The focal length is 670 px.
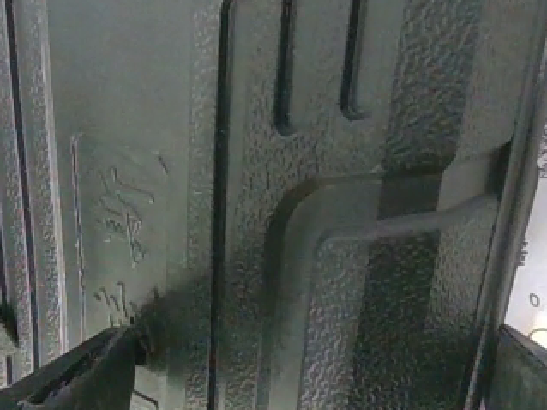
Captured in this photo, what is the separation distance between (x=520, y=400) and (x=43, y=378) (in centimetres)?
8.1

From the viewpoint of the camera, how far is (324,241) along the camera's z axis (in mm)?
106

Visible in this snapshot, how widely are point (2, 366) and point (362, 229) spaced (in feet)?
0.430

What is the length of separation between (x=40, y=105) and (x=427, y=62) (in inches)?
3.62

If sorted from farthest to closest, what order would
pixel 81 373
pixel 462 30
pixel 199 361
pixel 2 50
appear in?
pixel 2 50, pixel 199 361, pixel 81 373, pixel 462 30

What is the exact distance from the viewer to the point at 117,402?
0.130 m

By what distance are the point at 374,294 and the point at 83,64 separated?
2.99 inches

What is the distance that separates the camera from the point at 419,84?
0.311 feet

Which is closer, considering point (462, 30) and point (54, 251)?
point (462, 30)

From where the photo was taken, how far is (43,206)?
6.29 inches

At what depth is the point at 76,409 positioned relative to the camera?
108mm

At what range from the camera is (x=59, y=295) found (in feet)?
0.540

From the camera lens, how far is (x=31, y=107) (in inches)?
6.03

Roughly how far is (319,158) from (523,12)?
37mm

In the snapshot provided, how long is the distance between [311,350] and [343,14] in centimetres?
5.4

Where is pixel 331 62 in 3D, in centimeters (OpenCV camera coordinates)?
(0.9, -2.1, 10.0)

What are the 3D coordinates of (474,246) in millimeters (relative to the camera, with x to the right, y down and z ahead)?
(33, 7, 109)

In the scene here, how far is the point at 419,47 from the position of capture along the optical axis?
93mm

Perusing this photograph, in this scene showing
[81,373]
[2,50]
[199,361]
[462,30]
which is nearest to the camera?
[462,30]

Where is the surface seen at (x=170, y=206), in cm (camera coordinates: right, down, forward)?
(-2.0, 0.1, 13.1)

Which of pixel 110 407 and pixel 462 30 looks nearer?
pixel 462 30

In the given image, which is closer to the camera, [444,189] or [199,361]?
[444,189]

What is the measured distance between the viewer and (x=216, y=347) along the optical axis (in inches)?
5.12
